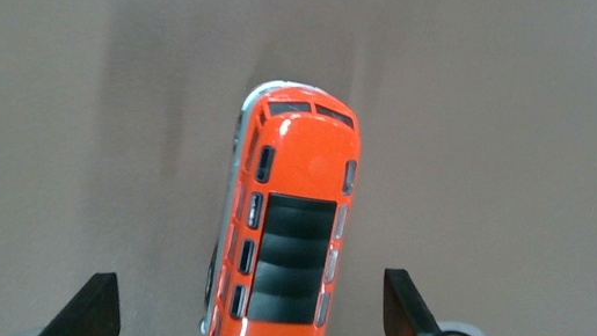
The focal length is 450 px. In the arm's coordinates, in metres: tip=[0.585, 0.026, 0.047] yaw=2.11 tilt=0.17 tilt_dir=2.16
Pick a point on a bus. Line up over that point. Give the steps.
Bus: at (285, 239)
Where the gripper would land: (252, 274)
Error right in the picture ≈ 0.013 m
Error up in the picture ≈ 0.013 m
Picture right, in the arm's axes = (cos(yaw), sin(yaw)) = (cos(2.11), sin(2.11)) = (-0.513, 0.858)
Picture up, in the arm's axes = (-sin(yaw), cos(yaw)) = (-0.858, -0.513)
Move = error right × picture right + error up × picture up = 0.013 × (-0.513, 0.858) + 0.013 × (-0.858, -0.513) = (-0.018, 0.004) m
Target = tip + move = (0.585, 0.026) + (-0.018, 0.004) = (0.567, 0.030) m
Length of the move = √((-0.018)² + 0.004²) = 0.018 m
Lined up to begin with (within 0.02 m)? 0.018 < 0.02, so yes
